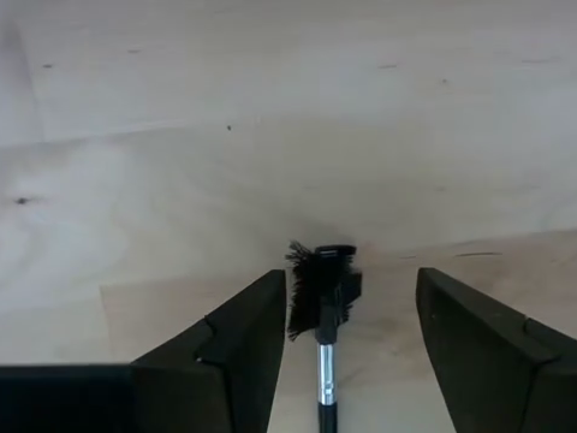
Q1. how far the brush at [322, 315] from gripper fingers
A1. 1.5 centimetres

